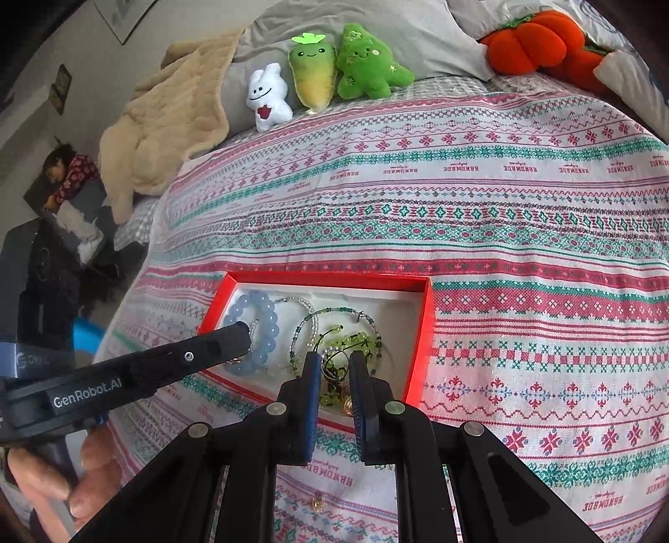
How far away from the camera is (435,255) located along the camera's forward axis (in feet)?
0.65

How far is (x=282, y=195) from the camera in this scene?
34.1 centimetres

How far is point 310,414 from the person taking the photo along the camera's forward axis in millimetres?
77

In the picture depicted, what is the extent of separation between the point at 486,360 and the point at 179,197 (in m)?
0.68

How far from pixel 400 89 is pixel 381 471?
0.62 meters

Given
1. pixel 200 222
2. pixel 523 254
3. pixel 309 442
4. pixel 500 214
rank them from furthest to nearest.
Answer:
pixel 200 222, pixel 500 214, pixel 523 254, pixel 309 442

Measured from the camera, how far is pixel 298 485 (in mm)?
149

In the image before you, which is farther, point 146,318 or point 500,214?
point 146,318

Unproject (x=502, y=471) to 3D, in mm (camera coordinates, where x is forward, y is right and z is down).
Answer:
(47, 45, 49)

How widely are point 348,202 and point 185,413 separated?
0.29m

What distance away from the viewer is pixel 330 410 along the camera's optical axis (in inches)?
5.35

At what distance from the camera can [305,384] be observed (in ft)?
0.30

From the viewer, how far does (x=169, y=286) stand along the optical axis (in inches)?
13.70

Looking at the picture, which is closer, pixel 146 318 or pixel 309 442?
pixel 309 442

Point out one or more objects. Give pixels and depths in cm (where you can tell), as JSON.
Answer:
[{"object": "red jewelry box", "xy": [427, 318], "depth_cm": 13.7}, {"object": "green bead bracelet", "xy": [356, 343]}, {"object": "pale blue bead bracelet", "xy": [268, 322]}, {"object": "beige blanket", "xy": [167, 125], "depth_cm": 63.3}]

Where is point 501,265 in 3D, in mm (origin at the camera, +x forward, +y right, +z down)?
(167, 126, -22)

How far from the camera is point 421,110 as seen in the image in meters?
0.28

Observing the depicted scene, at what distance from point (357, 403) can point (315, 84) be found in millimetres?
601
